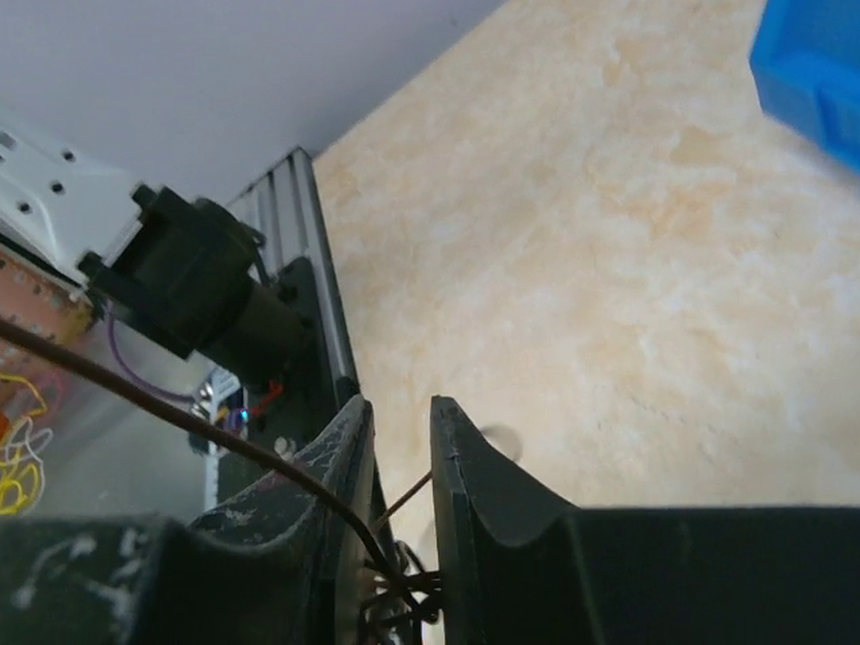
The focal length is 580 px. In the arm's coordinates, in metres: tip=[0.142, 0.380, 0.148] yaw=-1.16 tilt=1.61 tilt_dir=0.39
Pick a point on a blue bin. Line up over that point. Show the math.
Blue bin: pixel (841, 50)
Where the gripper would land: (590, 567)
Error right in the image: about 0.168 m
Error up in the image: about 0.167 m
Image right, in the arm's axes = (cos(yaw), sin(yaw)) = (cos(-1.16), sin(-1.16)) = (0.399, -0.917)
Image up, in the arm's axes = (-sin(yaw), cos(yaw)) = (0.917, 0.399)
Move = error right * image right + error up * image up = 0.168 * (0.399, -0.917) + 0.167 * (0.917, 0.399) = (0.220, -0.087) m
New position = tip + move = (0.142, 0.380) + (0.220, -0.087) = (0.362, 0.293) m
Distance to move = sqrt(0.220^2 + (-0.087)^2) = 0.237 m
Already lined up (within 0.02 m)? 0.237 >= 0.02, so no
